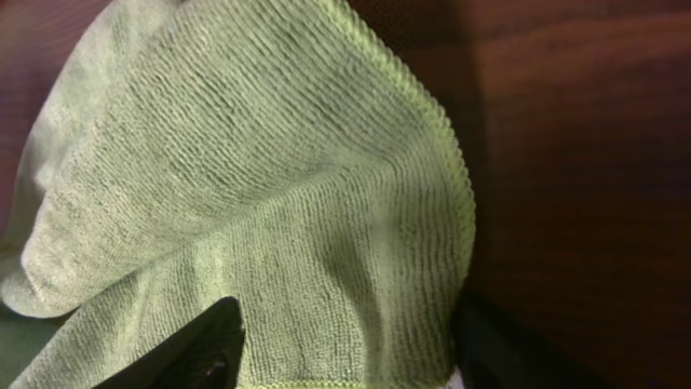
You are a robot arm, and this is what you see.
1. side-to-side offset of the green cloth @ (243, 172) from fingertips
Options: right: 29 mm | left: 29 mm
left: 29 mm
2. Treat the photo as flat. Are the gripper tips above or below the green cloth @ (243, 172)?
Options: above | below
below
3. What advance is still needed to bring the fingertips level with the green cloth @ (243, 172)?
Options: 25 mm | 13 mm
25 mm
